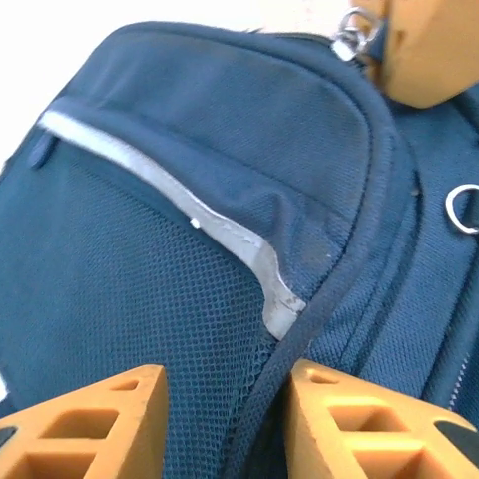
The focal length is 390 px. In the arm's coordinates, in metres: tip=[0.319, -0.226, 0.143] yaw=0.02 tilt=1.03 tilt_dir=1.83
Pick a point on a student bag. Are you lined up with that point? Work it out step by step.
Student bag: at (152, 300)
Where the gripper would land if lowered vertically: (219, 378)
Error right in the image ≈ -0.024 m
Error up in the image ≈ 0.024 m
Image right, in the arm's axes = (cos(yaw), sin(yaw)) = (cos(0.02), sin(0.02)) = (1.000, 0.020)
Image up, in the arm's axes = (-sin(yaw), cos(yaw)) = (-0.020, 1.000)
Move = error right · image right + error up · image up = -0.024 · (1.000, 0.020) + 0.024 · (-0.020, 1.000) = (-0.024, 0.024) m
Goal = tip + move = (0.319, -0.226) + (-0.024, 0.024) = (0.295, -0.202) m
Distance to move = √((-0.024)² + 0.024²) = 0.034 m
Lined up (within 0.02 m)? 0.034 ≥ 0.02, so no
